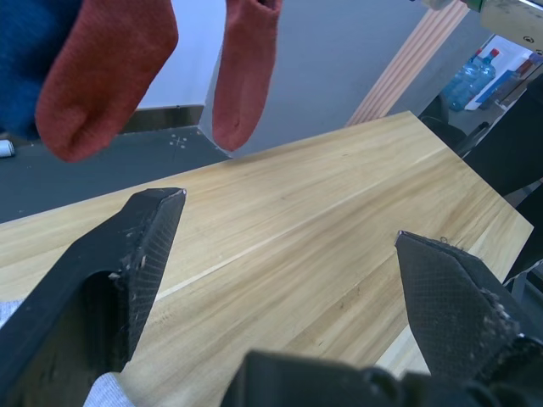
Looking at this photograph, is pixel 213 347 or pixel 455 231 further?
pixel 455 231

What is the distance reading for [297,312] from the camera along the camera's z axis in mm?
279

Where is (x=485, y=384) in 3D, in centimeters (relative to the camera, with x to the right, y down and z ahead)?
(4.1, 3.5, 6.4)

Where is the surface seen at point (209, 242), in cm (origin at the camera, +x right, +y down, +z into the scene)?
(-5.5, 3.5, 30.2)

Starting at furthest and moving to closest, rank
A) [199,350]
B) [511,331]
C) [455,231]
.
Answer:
[455,231] > [199,350] > [511,331]

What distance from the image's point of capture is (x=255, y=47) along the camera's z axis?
0.29 meters

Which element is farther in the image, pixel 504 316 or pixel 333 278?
pixel 333 278

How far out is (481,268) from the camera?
2.98 inches

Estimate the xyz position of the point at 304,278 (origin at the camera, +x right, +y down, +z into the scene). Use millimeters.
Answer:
(29, 68, 302)

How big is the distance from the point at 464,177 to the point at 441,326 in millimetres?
463

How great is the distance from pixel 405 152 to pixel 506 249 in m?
0.18

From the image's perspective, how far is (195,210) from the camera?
1.054 ft

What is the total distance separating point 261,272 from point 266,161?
149 mm

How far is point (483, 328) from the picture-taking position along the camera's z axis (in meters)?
0.07

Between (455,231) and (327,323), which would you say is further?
(455,231)

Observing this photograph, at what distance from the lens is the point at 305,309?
0.28 m

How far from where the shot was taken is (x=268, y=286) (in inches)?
11.34

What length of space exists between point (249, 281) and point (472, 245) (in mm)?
273

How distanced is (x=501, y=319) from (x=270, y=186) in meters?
0.31

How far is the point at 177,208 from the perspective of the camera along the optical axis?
0.10 metres

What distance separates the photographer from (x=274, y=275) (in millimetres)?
297

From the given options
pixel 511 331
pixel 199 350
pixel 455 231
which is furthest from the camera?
pixel 455 231

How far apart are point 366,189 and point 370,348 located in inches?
7.58
